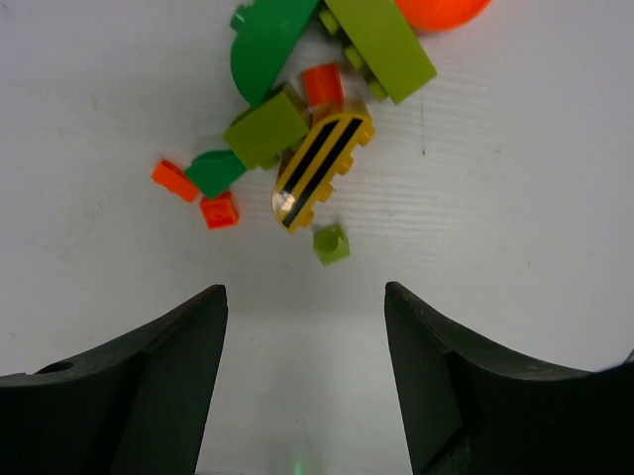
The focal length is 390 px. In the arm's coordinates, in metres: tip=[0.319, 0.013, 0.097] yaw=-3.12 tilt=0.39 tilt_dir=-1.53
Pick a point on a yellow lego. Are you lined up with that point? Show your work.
Yellow lego: pixel (342, 126)
Going straight down, the gripper lands at: (310, 213)
Gap right in the image: about 0.015 m
Gap up in the image: about 0.054 m
Image right, in the arm's axes = (cos(yaw), sin(yaw)) = (cos(-3.12), sin(-3.12)) = (-1.000, -0.022)
Image up, in the arm's axes = (-sin(yaw), cos(yaw)) = (0.022, -1.000)
Move = gap right * image right + gap up * image up = 0.015 * (-1.000, -0.022) + 0.054 * (0.022, -1.000) = (-0.014, -0.054) m
New position = tip + move = (0.319, 0.013) + (-0.014, -0.054) = (0.305, -0.041) m
Length of the move = sqrt((-0.014)^2 + (-0.054)^2) = 0.056 m
Lined up (within 0.02 m)? 0.056 >= 0.02, so no
